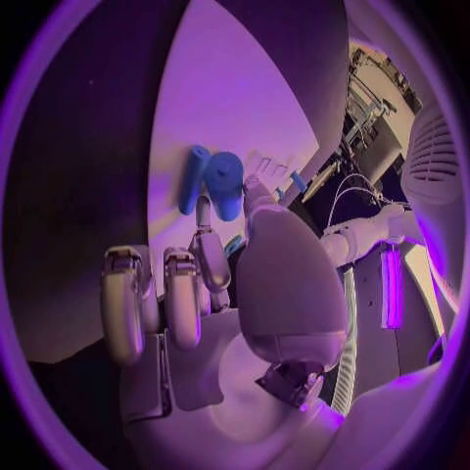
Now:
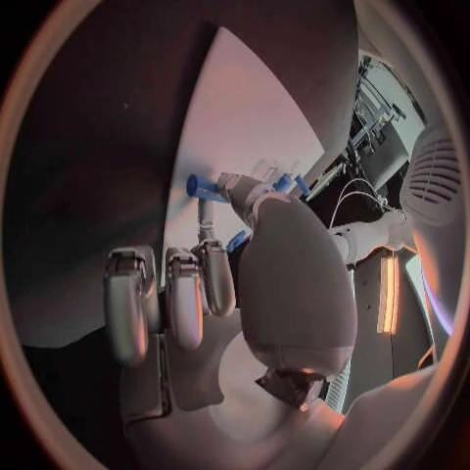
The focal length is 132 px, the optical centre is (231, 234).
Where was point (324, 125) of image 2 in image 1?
[319, 116]
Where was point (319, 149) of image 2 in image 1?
[314, 143]
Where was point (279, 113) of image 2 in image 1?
[269, 95]
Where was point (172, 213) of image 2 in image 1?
[154, 213]
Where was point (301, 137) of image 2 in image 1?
[295, 127]
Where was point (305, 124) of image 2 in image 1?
[299, 112]
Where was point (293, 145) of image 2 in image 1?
[287, 135]
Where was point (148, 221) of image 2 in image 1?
[127, 223]
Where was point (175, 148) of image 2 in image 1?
[150, 134]
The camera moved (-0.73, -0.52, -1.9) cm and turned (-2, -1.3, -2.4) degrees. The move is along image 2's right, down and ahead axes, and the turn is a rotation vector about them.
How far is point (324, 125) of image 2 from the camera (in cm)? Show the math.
Same point in image 1: (319, 116)
Lens distortion: too large to triangulate
Depth by eye ~ 17.6 cm
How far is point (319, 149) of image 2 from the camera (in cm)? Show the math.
Same point in image 1: (314, 143)
Lens distortion: too large to triangulate
Depth by eye ~ 25.2 cm
